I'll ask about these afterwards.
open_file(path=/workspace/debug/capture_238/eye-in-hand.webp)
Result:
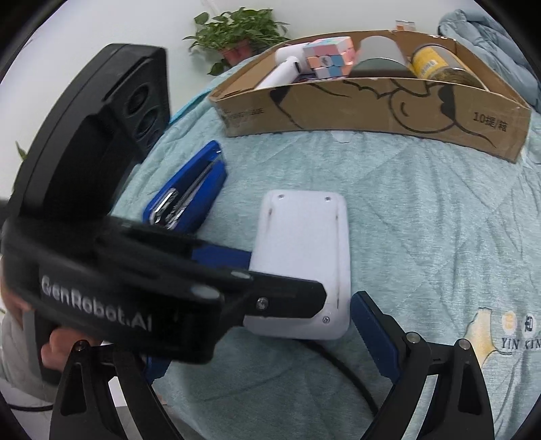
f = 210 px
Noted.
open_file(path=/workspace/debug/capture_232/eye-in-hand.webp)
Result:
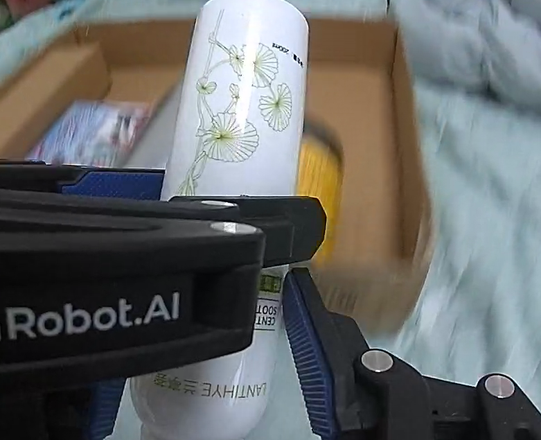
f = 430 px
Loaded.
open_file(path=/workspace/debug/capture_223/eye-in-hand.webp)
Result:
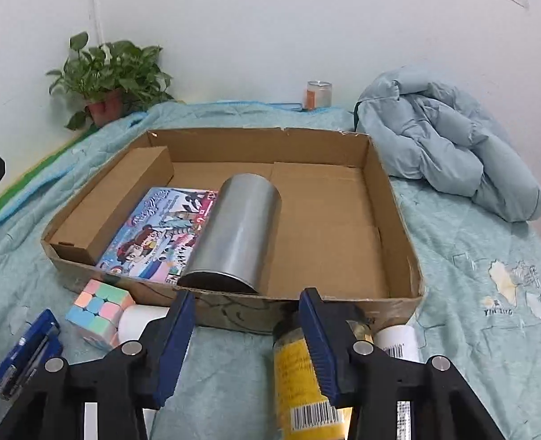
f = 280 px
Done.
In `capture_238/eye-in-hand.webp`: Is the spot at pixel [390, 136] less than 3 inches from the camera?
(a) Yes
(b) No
(b)
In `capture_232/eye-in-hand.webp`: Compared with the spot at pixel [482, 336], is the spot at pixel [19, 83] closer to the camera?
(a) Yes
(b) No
(b)
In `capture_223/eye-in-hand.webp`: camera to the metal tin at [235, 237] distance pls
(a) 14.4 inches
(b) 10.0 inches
(b)
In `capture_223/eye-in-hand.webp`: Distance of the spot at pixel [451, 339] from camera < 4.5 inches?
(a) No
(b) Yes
(a)
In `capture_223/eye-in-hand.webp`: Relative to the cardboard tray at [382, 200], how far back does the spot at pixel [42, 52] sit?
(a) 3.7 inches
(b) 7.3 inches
(b)
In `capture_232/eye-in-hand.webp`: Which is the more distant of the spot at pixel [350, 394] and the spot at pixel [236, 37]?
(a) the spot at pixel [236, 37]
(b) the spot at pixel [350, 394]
(a)
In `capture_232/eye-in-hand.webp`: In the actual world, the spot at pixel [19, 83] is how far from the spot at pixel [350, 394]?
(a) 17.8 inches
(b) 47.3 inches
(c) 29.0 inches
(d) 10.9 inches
(a)
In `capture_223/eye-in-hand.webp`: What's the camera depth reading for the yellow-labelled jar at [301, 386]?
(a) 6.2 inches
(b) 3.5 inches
(a)
